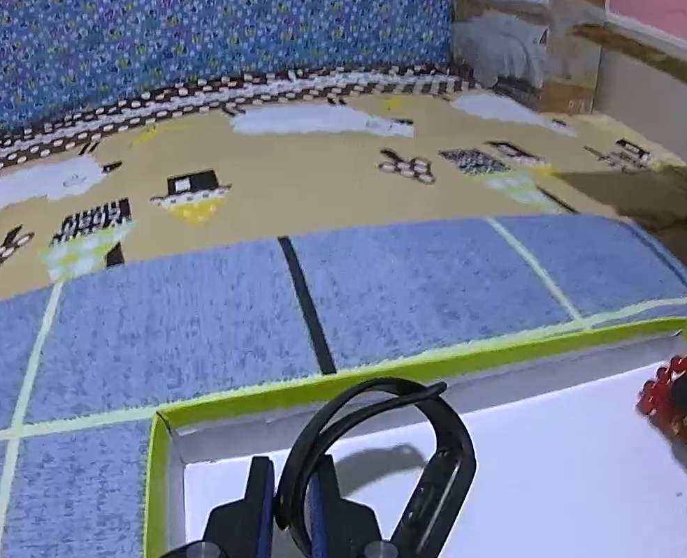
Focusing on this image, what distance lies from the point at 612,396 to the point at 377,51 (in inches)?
51.42

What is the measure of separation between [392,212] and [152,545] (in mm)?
426

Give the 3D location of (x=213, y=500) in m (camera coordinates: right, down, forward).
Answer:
(-0.047, 0.080, 0.137)

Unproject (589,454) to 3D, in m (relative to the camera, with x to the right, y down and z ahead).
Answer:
(0.112, 0.071, 0.157)

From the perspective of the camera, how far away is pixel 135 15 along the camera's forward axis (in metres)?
0.901

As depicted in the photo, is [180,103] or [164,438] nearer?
[164,438]

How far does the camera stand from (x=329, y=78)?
3.706 feet

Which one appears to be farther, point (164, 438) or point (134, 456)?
point (134, 456)

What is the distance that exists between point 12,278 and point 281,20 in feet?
3.434

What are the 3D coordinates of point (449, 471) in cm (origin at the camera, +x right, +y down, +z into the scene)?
(3.4, 5.7, 12.0)

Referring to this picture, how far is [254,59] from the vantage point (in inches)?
43.88

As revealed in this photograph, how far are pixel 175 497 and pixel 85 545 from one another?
0.045m

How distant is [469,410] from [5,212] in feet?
2.288

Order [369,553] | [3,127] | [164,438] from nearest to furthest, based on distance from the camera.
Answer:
[369,553] → [164,438] → [3,127]

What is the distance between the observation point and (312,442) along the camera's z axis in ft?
0.379

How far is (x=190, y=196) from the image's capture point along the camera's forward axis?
51.5 cm

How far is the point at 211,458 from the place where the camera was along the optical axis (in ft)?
0.486

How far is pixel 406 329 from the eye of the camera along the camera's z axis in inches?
8.57

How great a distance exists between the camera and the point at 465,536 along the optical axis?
130mm

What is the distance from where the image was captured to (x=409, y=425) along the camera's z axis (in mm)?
168

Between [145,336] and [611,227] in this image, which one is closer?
[145,336]

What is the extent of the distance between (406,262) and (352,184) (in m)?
0.301

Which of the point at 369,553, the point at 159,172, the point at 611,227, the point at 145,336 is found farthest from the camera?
the point at 159,172
